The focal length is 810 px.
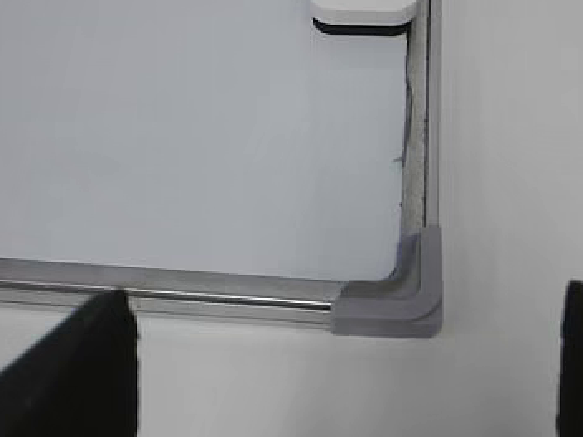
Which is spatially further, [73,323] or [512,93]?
[512,93]

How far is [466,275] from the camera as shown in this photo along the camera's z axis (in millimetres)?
367

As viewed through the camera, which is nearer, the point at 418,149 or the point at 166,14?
the point at 418,149

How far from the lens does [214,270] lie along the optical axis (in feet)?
1.223

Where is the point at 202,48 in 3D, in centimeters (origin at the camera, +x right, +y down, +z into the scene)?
(-4.8, -9.3, 44.3)

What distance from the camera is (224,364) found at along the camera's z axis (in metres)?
0.353

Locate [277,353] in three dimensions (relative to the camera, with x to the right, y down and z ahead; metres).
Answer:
(-0.006, 0.058, 0.354)

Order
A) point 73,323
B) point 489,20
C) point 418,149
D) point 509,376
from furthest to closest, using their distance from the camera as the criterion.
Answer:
point 489,20 → point 418,149 → point 509,376 → point 73,323

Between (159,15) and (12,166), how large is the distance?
118 mm

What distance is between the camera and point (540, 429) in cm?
33.0

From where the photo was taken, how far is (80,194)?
0.399 meters

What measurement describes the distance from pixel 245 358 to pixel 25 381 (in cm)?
26.4

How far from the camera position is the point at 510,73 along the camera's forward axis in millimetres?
426

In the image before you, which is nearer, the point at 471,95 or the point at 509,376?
the point at 509,376

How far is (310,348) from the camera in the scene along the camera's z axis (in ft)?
1.162

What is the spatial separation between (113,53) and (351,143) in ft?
0.466

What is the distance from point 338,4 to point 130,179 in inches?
5.63

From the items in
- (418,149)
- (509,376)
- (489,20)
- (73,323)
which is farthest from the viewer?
(489,20)

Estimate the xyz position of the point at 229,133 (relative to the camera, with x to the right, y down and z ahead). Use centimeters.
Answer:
(-3.1, -4.3, 41.2)

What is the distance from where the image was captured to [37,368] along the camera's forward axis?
0.317 ft

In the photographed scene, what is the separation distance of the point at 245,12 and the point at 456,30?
0.389ft

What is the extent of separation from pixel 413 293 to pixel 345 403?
2.12 inches

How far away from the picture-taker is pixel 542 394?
33.7 cm
